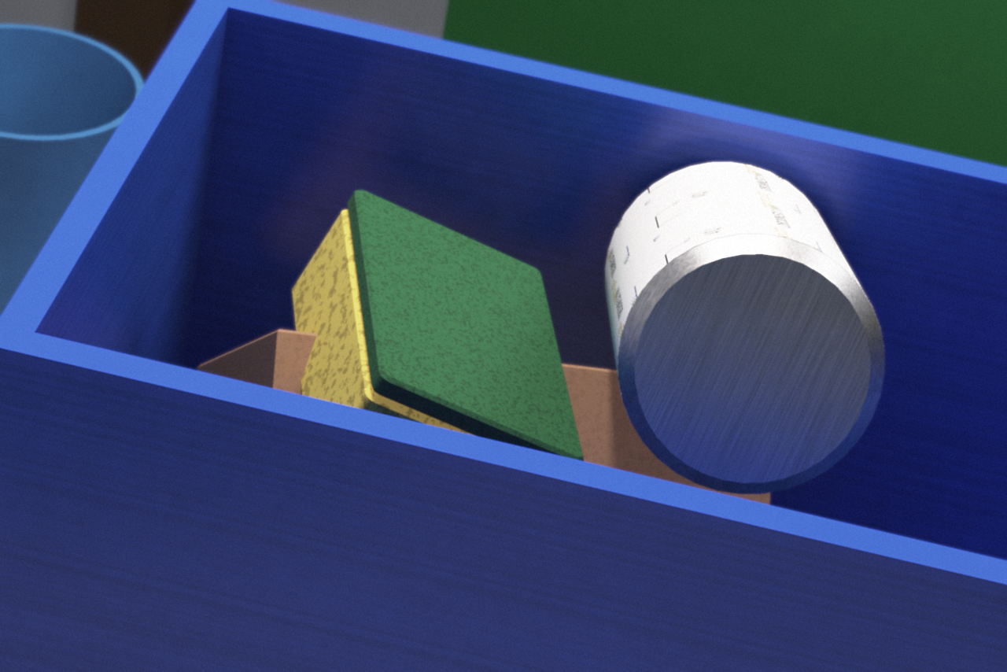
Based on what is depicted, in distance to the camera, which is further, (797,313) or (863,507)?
(863,507)

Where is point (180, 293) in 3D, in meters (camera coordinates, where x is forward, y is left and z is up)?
(0.864, 0.096, 0.013)

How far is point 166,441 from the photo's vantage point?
678 mm

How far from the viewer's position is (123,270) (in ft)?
2.522

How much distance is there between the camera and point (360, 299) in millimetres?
757

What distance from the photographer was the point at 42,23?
2.980m

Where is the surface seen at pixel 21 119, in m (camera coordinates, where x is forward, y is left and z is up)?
(1.091, 0.181, 0.081)

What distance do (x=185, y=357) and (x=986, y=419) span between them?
245 millimetres

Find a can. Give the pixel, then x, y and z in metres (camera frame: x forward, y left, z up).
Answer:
(739, 330), at (0.713, -0.058, 0.001)

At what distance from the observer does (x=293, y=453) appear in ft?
2.210

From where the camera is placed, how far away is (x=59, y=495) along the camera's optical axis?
69.2 cm

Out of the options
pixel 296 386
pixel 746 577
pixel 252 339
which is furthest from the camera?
pixel 252 339

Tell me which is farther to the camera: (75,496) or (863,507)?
(863,507)

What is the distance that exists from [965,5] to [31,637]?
2.255 feet

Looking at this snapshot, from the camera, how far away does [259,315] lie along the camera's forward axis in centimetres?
88.5

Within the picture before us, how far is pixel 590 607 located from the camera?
682mm

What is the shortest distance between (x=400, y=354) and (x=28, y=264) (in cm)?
34.6

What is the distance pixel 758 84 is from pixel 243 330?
531 mm
